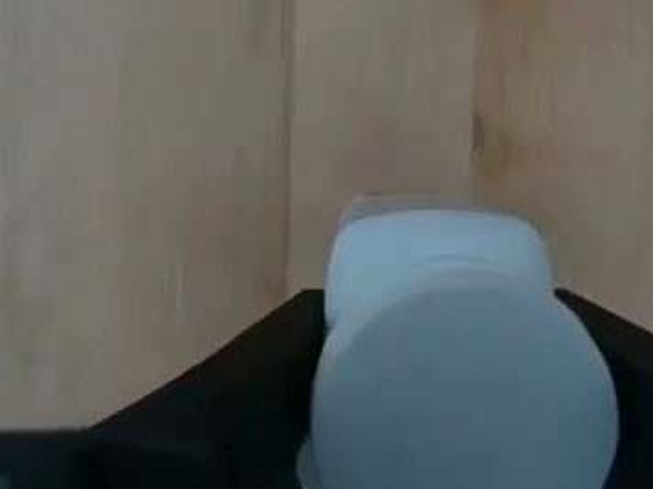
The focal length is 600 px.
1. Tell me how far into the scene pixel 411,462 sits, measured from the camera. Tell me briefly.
It's roughly 7.4 cm from the lens.
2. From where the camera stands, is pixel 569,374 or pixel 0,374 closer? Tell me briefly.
The closer one is pixel 569,374.
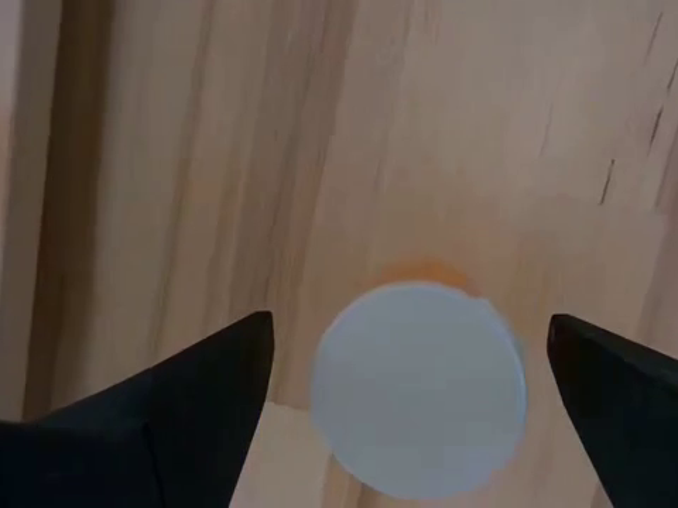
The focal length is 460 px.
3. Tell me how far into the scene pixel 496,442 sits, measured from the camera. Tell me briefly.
It's roughly 8.9 cm from the lens.
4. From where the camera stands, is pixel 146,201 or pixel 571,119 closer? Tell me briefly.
The closer one is pixel 571,119.
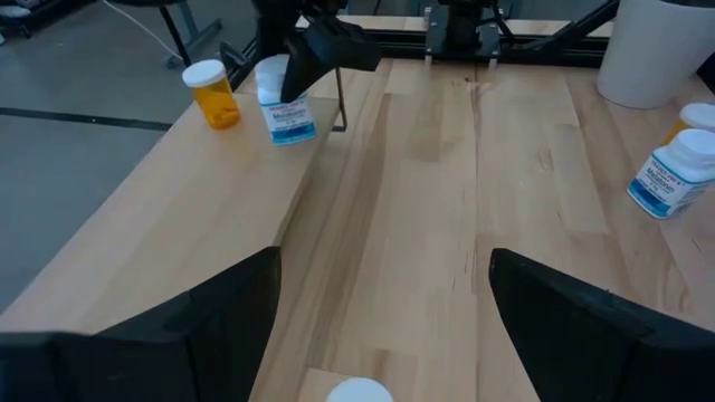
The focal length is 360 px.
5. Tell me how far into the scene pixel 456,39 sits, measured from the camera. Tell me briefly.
It's roughly 60.7 cm from the lens.
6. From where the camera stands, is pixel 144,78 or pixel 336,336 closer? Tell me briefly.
The closer one is pixel 336,336.
